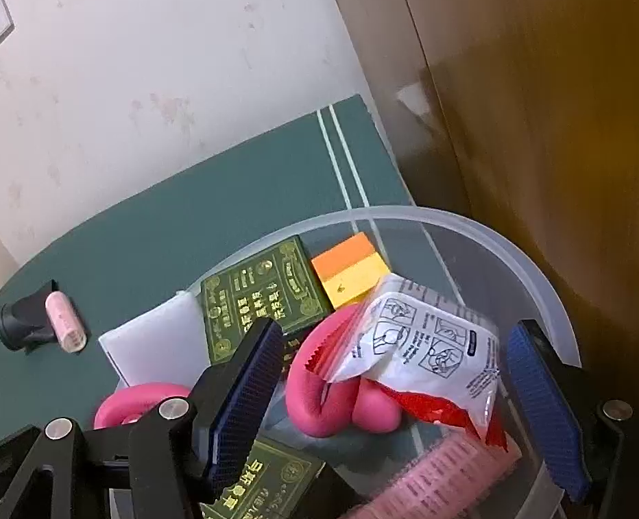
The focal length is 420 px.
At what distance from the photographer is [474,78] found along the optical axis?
0.145 m

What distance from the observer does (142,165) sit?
0.653 m

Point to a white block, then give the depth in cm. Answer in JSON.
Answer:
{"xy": [159, 345], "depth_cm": 20.3}

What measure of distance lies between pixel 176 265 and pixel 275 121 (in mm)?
370

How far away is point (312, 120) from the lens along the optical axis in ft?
1.155

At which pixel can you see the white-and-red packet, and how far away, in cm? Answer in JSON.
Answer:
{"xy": [433, 352], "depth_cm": 12.6}

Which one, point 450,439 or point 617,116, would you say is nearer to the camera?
point 617,116

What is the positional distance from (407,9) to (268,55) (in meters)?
0.427

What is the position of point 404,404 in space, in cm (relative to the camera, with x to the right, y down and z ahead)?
(2.6, 4.8, 13.2)

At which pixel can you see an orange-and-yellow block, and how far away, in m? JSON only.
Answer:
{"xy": [349, 273], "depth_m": 0.199}

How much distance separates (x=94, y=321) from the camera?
342 millimetres

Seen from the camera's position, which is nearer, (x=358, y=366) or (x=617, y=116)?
(x=617, y=116)

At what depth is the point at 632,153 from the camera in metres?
0.068

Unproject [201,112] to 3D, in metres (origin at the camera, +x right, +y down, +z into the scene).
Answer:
(-0.188, -0.219, 0.609)

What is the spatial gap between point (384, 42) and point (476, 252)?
0.665 ft

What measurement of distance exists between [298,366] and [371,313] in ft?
0.136

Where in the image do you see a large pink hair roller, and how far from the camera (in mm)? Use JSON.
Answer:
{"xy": [426, 503], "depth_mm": 115}

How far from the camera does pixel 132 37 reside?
52.8cm

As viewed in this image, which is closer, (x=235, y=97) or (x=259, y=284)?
(x=259, y=284)

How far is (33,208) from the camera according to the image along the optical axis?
67.9cm

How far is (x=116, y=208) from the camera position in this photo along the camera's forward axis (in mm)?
419
